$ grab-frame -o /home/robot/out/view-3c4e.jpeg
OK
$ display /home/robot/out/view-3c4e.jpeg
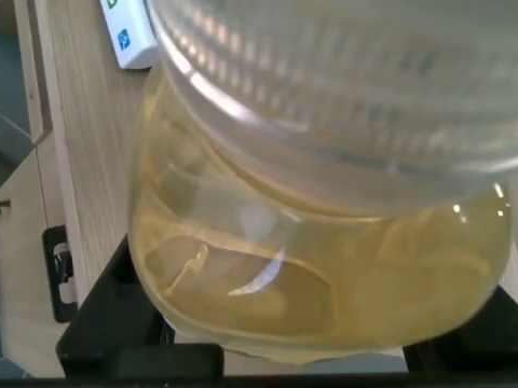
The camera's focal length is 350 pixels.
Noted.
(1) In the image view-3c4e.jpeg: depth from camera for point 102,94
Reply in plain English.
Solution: The z-distance from the camera to point 102,94 is 366 mm.
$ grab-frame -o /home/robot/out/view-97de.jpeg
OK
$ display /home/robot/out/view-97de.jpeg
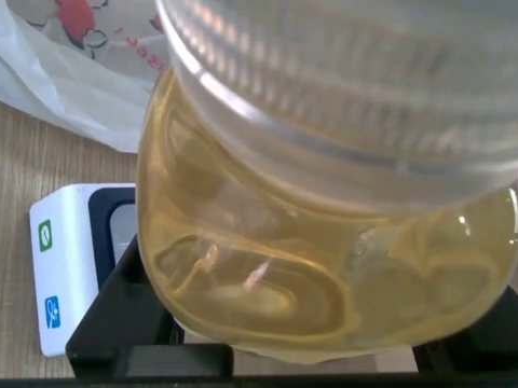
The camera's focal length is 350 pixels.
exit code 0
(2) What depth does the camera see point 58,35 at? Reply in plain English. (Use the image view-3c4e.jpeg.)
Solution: The distance from the camera to point 58,35 is 343 mm.
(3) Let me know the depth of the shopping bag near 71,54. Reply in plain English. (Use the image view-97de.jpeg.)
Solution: Relative to the camera, the shopping bag near 71,54 sits at a depth of 282 mm.
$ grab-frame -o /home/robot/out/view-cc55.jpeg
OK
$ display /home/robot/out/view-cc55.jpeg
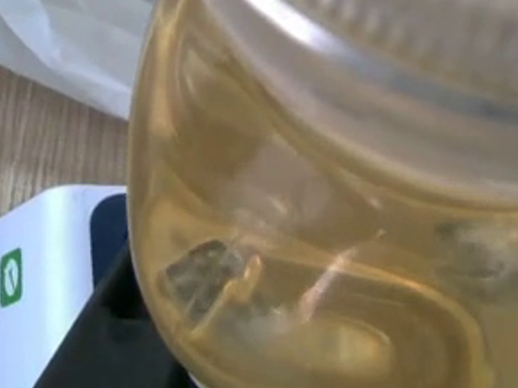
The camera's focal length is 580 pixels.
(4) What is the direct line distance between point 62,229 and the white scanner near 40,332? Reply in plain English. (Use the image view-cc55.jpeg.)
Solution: Taking depth into account, point 62,229 and the white scanner near 40,332 are 32 mm apart.
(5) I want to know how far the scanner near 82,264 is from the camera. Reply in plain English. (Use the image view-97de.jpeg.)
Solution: The distance between the lens and the scanner near 82,264 is 194 mm.
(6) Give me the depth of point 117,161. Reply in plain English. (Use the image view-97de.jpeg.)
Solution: Measured from the camera, point 117,161 is 288 mm away.
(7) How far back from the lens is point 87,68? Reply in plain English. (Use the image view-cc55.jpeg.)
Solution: In camera coordinates, point 87,68 has a depth of 223 mm.
